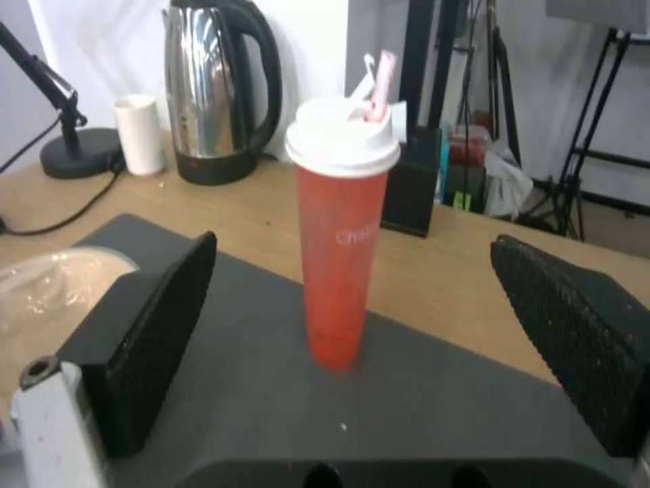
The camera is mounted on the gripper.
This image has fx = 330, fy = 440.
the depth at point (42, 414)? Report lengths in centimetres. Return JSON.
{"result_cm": 6}

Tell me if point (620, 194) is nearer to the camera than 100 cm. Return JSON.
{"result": false}

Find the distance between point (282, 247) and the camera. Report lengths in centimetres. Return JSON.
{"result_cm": 48}

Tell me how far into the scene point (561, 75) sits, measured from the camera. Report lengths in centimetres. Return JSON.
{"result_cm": 220}

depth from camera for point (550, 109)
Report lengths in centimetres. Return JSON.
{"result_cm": 231}

